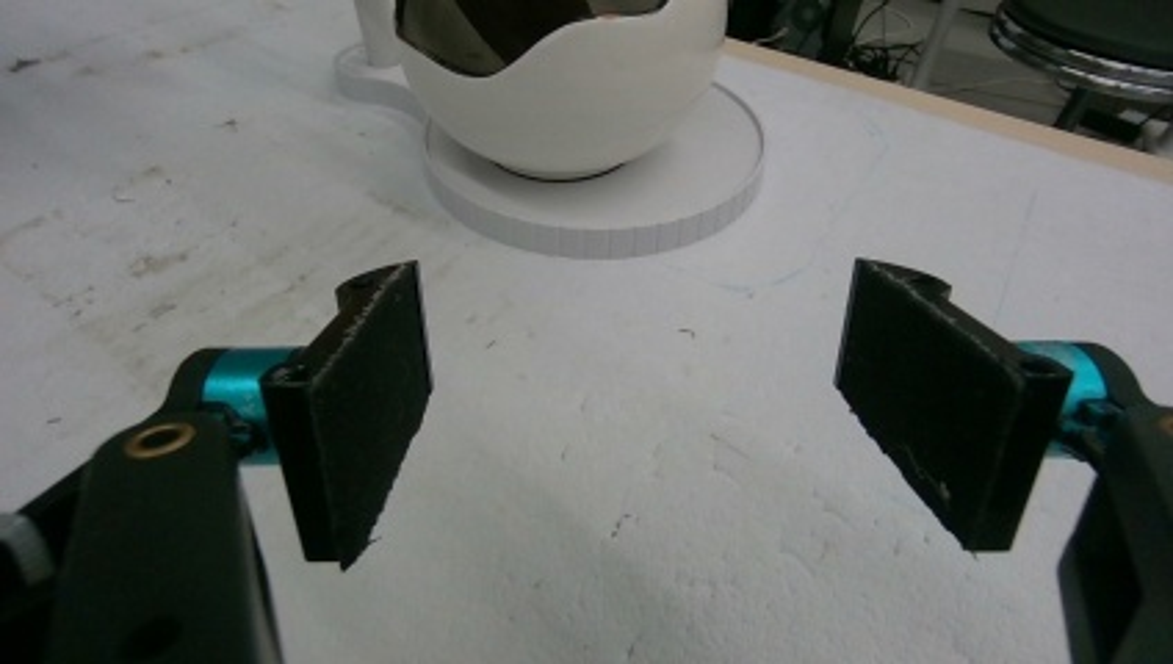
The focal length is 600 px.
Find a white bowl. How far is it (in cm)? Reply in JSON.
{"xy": [579, 103], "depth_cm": 21.1}
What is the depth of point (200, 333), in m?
0.218
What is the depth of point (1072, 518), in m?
0.173
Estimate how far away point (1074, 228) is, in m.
0.268
